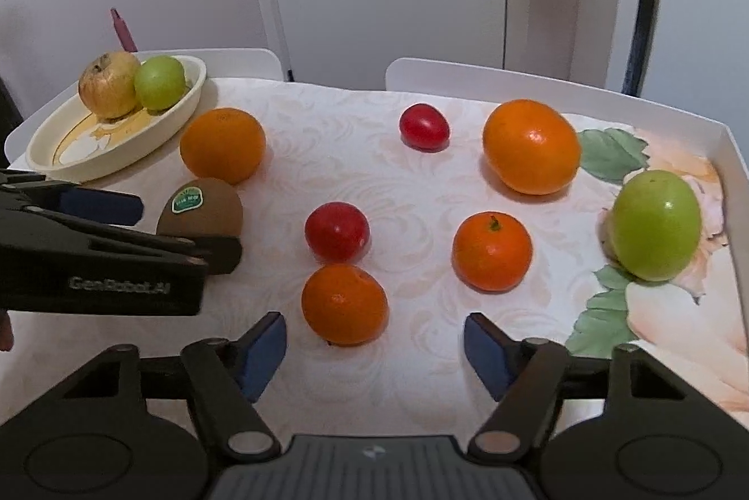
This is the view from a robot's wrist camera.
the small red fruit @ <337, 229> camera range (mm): 204
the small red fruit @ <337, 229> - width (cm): 3.1
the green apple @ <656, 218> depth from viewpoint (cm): 16.4
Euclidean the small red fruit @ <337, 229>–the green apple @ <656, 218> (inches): 6.1
